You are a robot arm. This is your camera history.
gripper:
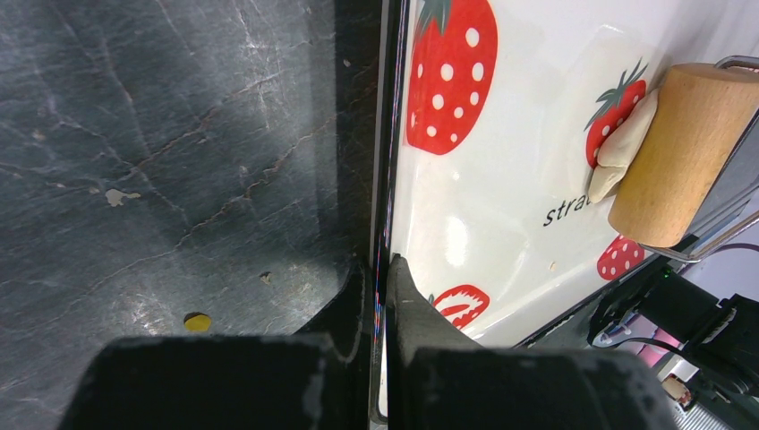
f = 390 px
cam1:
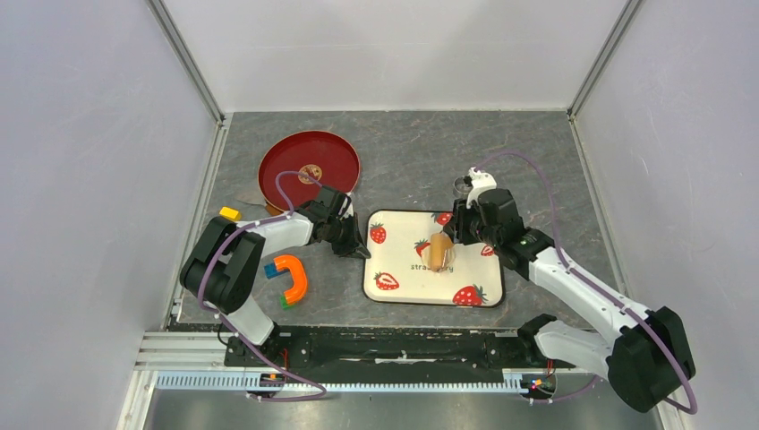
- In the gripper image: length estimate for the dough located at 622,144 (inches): 2.6
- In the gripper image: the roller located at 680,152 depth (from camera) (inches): 8.0
